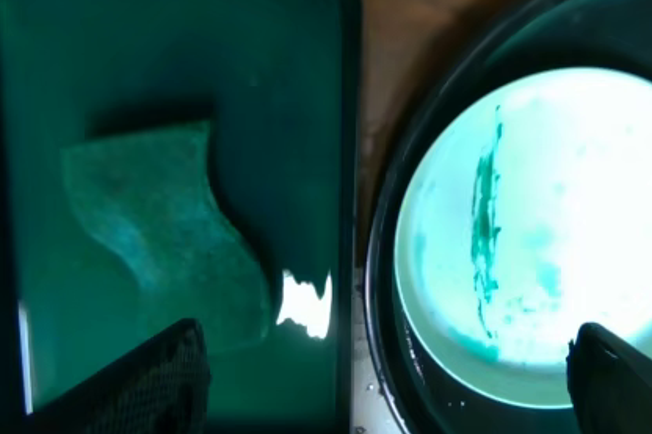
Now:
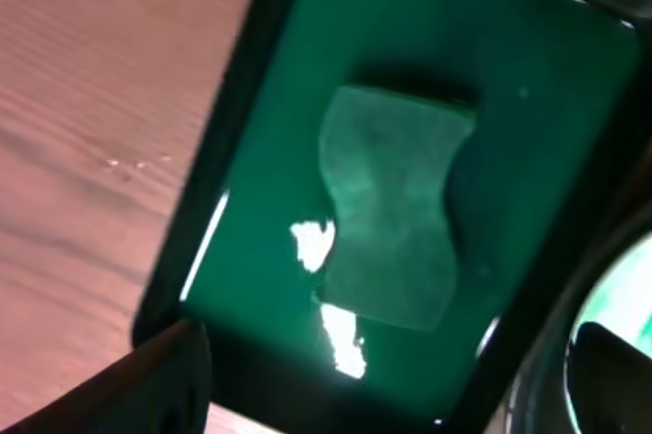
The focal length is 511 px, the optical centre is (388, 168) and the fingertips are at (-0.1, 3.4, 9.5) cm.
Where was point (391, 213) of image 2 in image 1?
[167, 245]
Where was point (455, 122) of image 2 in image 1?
[183, 139]
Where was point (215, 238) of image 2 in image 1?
[35, 345]
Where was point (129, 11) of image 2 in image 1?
out of view
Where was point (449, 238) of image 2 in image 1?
[243, 245]
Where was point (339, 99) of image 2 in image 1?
[67, 162]
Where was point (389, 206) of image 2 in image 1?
[161, 239]
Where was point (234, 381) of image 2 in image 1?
out of view
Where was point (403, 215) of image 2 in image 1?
[181, 242]
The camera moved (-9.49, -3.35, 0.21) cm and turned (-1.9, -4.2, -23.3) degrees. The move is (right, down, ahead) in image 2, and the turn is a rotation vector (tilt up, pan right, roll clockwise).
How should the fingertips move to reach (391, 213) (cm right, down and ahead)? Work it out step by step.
Same point in image 1: (167, 245)
Lens distortion: small
Corrected for the turn = (167, 245) rotated by (1.9, 4.2, 23.3) degrees = (201, 143)
Shift in x = 201 - 391 = -190 px
Pixels from centre = 201 - 388 = -187 px
Depth = (focal length * move right - pixels from centre * move ahead) / shift = (511 * (-9.49) - (-187) * 0.21) / (-190) = (-4849.39 - (-39.27)) / (-190) = -4810.12 / (-190) = 25.3 cm
Right of the camera = (x - centre x) * depth / focal length = (391 - 388) * 25.3 / 511 = 0.1 cm
Down from the camera = (y - centre y) * depth / focal length = (213 - 168) * 25.3 / 511 = 2.2 cm
Offset = (right, down, depth) - fingertips = (0.1, 2.2, 25.3) - (-0.1, 3.4, 9.5) = (0.2, -1.2, 15.8) cm
If I closed now, would that point be between the fingertips? no
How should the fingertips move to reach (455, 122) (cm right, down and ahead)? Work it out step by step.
Same point in image 1: (183, 139)
Lens distortion: small
Corrected for the turn = (183, 139) rotated by (1.9, 4.2, 23.3) degrees = (254, 53)
Shift in x = 254 - 455 = -201 px
Pixels from centre = 254 - 388 = -134 px
Depth = (focal length * move right - pixels from centre * move ahead) / shift = (511 * (-9.49) - (-134) * 0.21) / (-201) = (-4849.39 - (-28.14)) / (-201) = -4821.25 / (-201) = 24.0 cm
Right of the camera = (x - centre x) * depth / focal length = (455 - 388) * 24.0 / 511 = 3.1 cm
Down from the camera = (y - centre y) * depth / focal length = (122 - 168) * 24.0 / 511 = -2.2 cm
Offset = (right, down, depth) - fingertips = (3.1, -2.2, 24.0) - (-0.1, 3.4, 9.5) = (3.2, -5.6, 14.5) cm
If I closed now, would that point be between the fingertips? no
